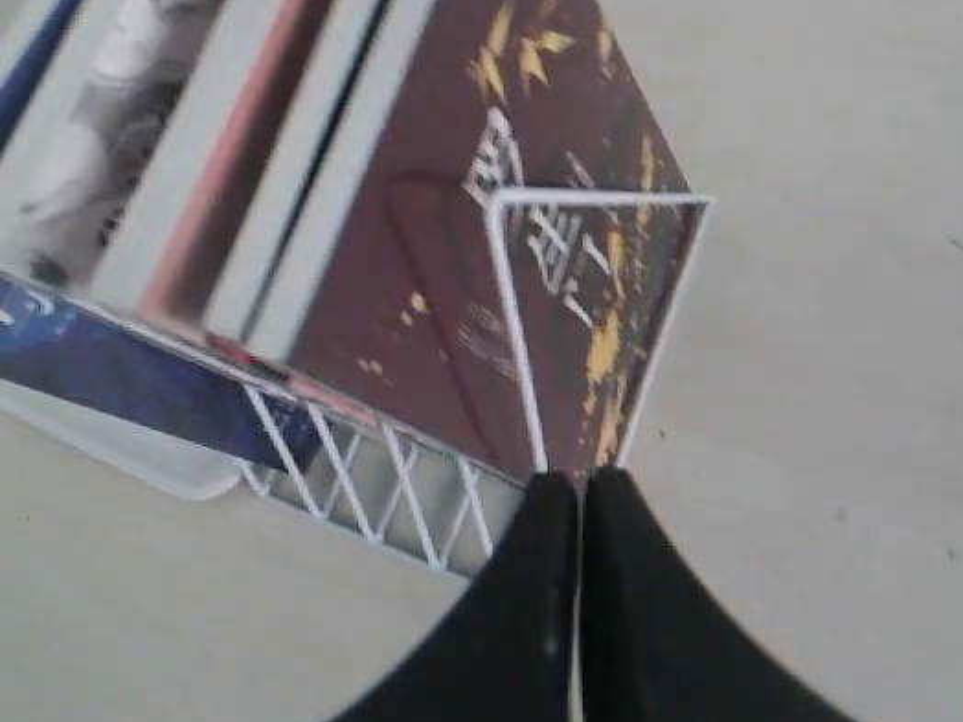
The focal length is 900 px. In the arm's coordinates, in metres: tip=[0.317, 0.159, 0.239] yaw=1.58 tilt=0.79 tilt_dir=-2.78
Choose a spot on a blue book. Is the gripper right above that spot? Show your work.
Blue book: at (109, 368)
Going straight down, the gripper lands at: (783, 613)
Offset right in the picture ≈ -0.180 m
Offset up in the picture ≈ 0.064 m
Picture right, in the arm's axes = (cos(yaw), sin(yaw)) = (cos(1.58), sin(1.58)) = (-0.009, 1.000)
Picture up, in the arm's axes = (-sin(yaw), cos(yaw)) = (-1.000, -0.009)
Move = offset right * picture right + offset up * picture up = -0.180 * (-0.009, 1.000) + 0.064 * (-1.000, -0.009) = (-0.062, -0.181) m
Goal = tip + move = (0.317, 0.159) + (-0.062, -0.181) = (0.255, -0.022) m
Distance to move = sqrt((-0.062)^2 + (-0.181)^2) = 0.191 m
Lined up (within 0.02 m)? 0.191 >= 0.02, so no
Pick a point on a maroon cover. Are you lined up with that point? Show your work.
Maroon cover: at (497, 133)
Going straight down, the gripper lands at: (783, 613)
Offset right in the picture ≈ -0.050 m
Offset up in the picture ≈ 0.115 m
Picture right, in the arm's axes = (cos(yaw), sin(yaw)) = (cos(1.58), sin(1.58)) = (-0.009, 1.000)
Picture up, in the arm's axes = (-sin(yaw), cos(yaw)) = (-1.000, -0.009)
Move = offset right * picture right + offset up * picture up = -0.050 * (-0.009, 1.000) + 0.115 * (-1.000, -0.009) = (-0.115, -0.051) m
Goal = tip + move = (0.317, 0.159) + (-0.115, -0.051) = (0.202, 0.108) m
Distance to move = sqrt((-0.115)^2 + (-0.051)^2) = 0.126 m
Lined up (within 0.02 m)? 0.126 >= 0.02, so no
